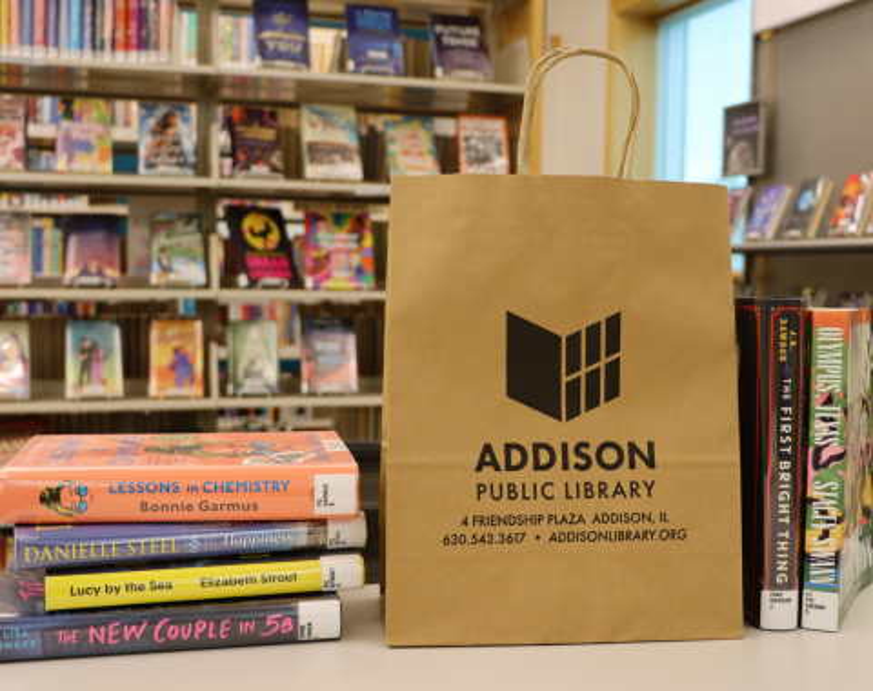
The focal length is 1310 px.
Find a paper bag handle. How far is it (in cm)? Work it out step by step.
Position in the image: (535, 91)
Edge pixels: (528, 84), (637, 126)
Size in the image = sqrt((637 - 528)**2 + (126 - 84)**2) = 117 px
Real size ~ 8.5 cm
Depth = focal length * real size / size in the image = 1310 * 8.5 / 117 = 95.2 cm
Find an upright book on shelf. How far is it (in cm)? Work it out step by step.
Position in the image: (773, 455)
Edge pixels: (773, 299), (773, 630)
Size in the image = 630 - 299 = 331 px
Real size ~ 23.9 cm
Depth = focal length * real size / size in the image = 1310 * 23.9 / 331 = 94.6 cm
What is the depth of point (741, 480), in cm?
96.8
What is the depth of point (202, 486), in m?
0.884
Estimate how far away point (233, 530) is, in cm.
89.2
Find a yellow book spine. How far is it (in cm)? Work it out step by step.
Position in the image: (202, 584)
Edge pixels: (46, 595), (362, 570)
Size in the image = sqrt((362 - 46)**2 + (595 - 570)**2) = 317 px
Real size ~ 21.6 cm
Depth = focal length * real size / size in the image = 1310 * 21.6 / 317 = 89.3 cm
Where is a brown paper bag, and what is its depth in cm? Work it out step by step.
Position in the image: (557, 410)
Edge pixels: (557, 55), (562, 639)
Size in the image = sqrt((562 - 557)**2 + (639 - 55)**2) = 584 px
Real size ~ 41.2 cm
Depth = focal length * real size / size in the image = 1310 * 41.2 / 584 = 92.4 cm
